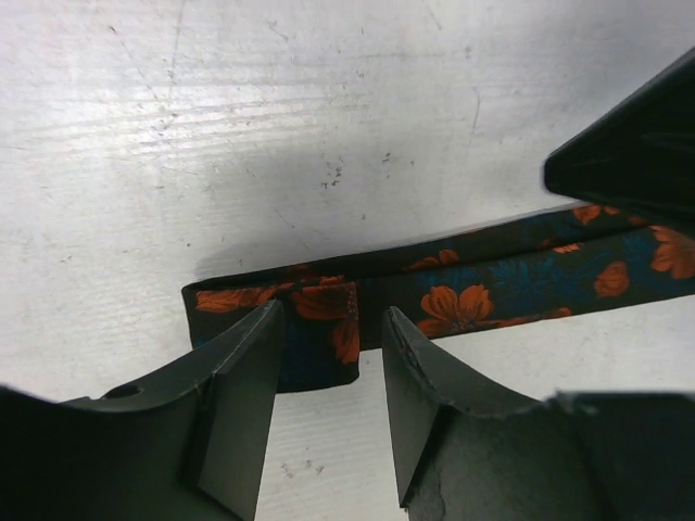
Which is the far one, the spot at [123, 396] or the spot at [388, 290]? Answer: spot at [388, 290]
Tell which is farther away: the spot at [303, 341] or the spot at [500, 241]. Answer: spot at [500, 241]
Work out how far the spot at [73, 370] is from the spot at [358, 407]. I need it in millimetres. Digits only. Answer: 135
Tell me if the spot at [536, 386] is beyond 100 mm from the camera. Write 1 for yes and 0 for no. Answer: 1
For this image, is the camera closer to the spot at [73, 370] or not, when compared with the spot at [358, 407]? Write 1 for yes and 0 for no. Answer: 1
How far is the spot at [500, 241] located from the spot at [303, 341]? I need it in millimetres. Digits only. Answer: 108
